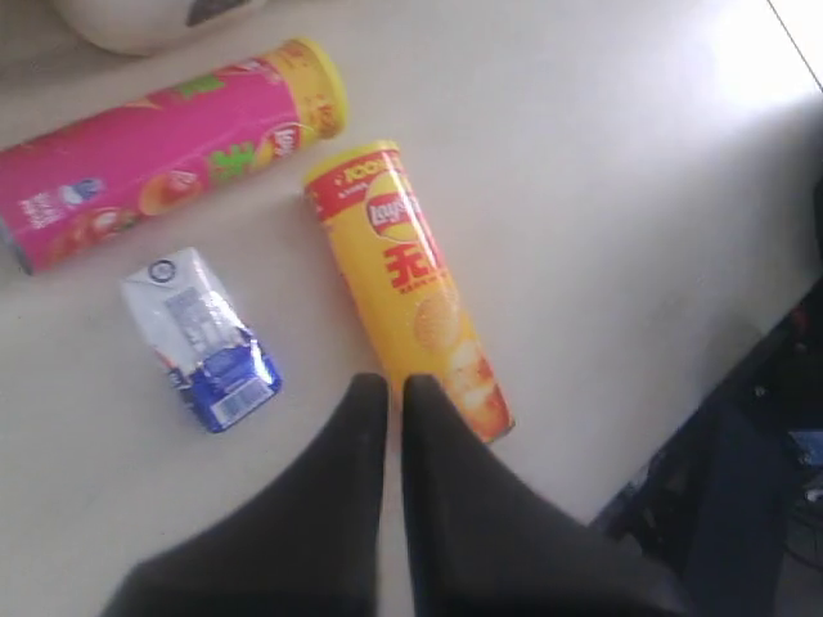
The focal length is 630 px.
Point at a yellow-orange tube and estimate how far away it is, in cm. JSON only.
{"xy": [409, 286], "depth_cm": 41.0}
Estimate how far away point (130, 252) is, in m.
0.406
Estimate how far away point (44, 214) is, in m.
0.331
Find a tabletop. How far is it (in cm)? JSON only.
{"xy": [605, 193], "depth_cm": 56.8}
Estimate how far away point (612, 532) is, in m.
0.514
